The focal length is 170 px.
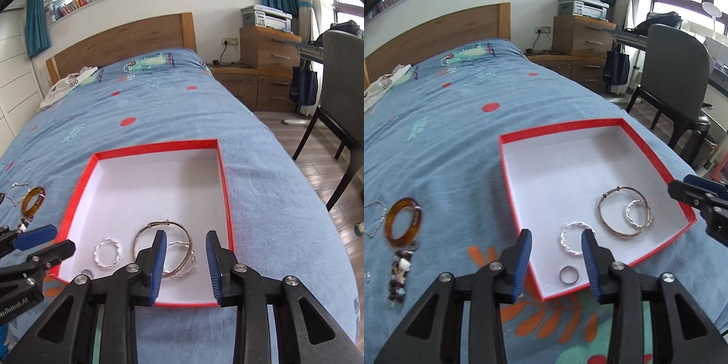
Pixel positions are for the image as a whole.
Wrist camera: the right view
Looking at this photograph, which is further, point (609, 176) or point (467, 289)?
point (609, 176)

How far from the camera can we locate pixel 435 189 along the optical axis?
21.4 cm

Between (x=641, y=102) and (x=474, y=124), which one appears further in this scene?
(x=641, y=102)

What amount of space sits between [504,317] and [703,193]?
8.34 inches

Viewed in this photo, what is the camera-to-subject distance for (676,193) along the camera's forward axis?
12.8 centimetres

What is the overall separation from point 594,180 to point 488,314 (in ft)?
0.686

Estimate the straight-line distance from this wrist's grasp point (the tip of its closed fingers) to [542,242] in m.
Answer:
0.058

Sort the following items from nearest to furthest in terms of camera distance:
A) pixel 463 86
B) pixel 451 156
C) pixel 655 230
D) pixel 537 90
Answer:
pixel 655 230 < pixel 451 156 < pixel 537 90 < pixel 463 86

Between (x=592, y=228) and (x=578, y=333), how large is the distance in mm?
120

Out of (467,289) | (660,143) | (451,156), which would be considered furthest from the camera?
(660,143)

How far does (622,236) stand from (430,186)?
27.2cm

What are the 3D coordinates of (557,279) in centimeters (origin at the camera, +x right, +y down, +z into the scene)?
(1.1, 9.8, 15.5)

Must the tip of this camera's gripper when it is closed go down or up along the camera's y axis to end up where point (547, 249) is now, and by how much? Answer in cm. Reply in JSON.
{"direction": "down", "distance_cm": 3.3}

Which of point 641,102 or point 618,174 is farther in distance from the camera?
point 641,102

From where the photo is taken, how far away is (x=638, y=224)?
0.616 ft

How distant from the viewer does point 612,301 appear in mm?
60

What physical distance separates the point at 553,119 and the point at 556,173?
5.37 inches

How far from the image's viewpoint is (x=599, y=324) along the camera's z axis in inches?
4.72

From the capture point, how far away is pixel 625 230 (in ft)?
0.607

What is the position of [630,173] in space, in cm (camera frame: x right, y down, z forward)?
(12.6, -1.5, 23.6)

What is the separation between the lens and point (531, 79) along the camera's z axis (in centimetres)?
51.3

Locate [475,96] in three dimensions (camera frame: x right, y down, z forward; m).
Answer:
(-0.206, -0.248, 0.425)

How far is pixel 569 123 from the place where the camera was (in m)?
0.246

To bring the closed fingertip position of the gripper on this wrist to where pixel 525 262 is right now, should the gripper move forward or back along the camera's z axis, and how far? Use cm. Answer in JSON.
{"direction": "back", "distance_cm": 3.8}

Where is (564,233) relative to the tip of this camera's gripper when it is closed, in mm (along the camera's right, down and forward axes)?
(12, 18, 56)

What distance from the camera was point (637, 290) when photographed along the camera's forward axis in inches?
2.11

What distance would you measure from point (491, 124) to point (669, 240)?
1.122 ft
